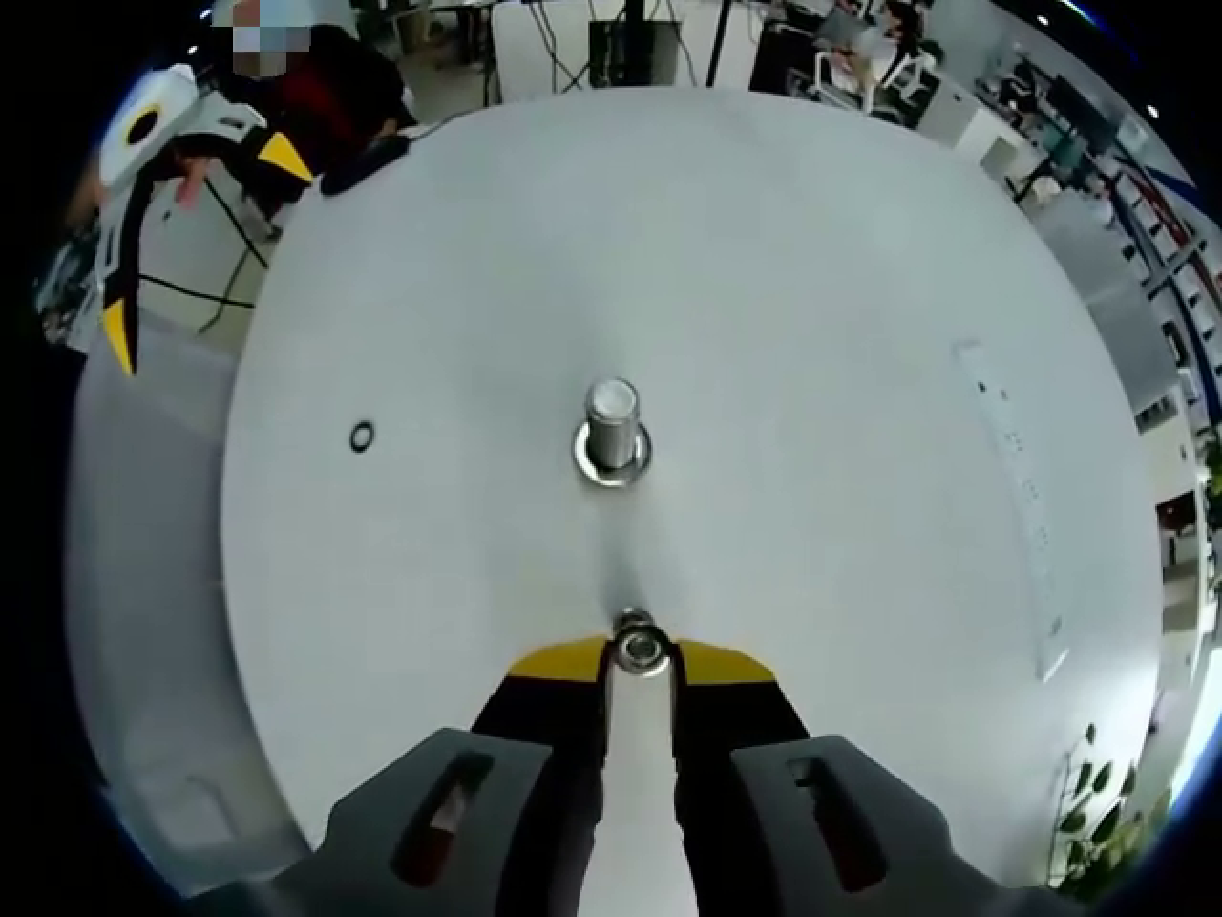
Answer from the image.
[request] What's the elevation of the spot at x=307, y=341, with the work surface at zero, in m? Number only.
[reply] 0.000
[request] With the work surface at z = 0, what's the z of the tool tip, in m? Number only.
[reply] 0.051
